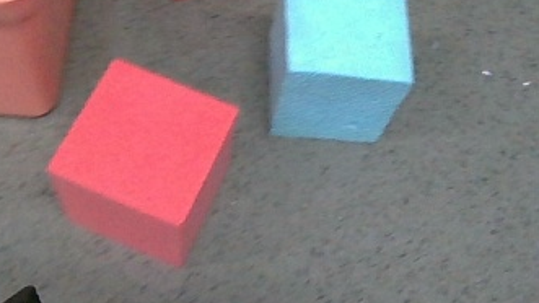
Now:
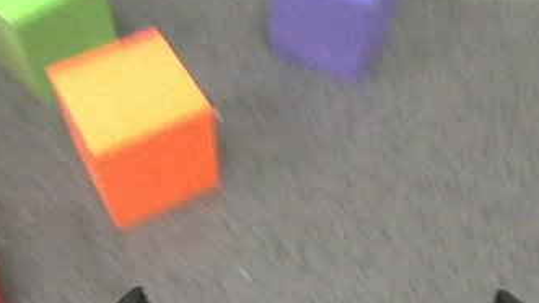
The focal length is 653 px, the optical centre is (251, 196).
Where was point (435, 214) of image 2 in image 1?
out of view
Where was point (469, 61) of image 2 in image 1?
out of view
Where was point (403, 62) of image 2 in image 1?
out of view
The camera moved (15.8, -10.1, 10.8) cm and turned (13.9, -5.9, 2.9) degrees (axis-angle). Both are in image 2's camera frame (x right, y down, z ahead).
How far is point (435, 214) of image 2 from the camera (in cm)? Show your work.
In image 1: out of view, so can't triangulate
Estimated depth: about 36.9 cm
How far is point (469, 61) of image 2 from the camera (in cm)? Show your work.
In image 1: out of view, so can't triangulate
Estimated depth: about 45.6 cm
